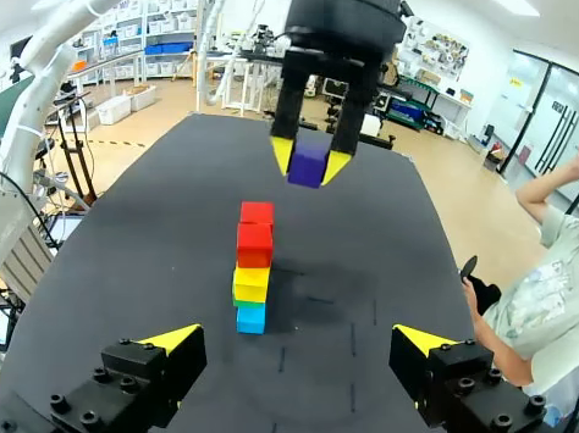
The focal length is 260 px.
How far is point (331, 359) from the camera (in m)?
0.27
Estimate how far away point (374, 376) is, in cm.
26.5
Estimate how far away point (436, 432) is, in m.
0.22
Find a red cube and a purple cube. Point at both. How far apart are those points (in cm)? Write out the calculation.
Red cube: at (254, 236), depth: about 22.4 cm
Purple cube: at (308, 159), depth: about 22.2 cm
Gap across the image: about 8.3 cm
Depth gap = 22.4 - 22.2 = 0.2 cm
Total distance = sqrt(gap across the image^2 + depth gap^2) = sqrt(8.3^2 + 0.2^2) = 8.3 cm
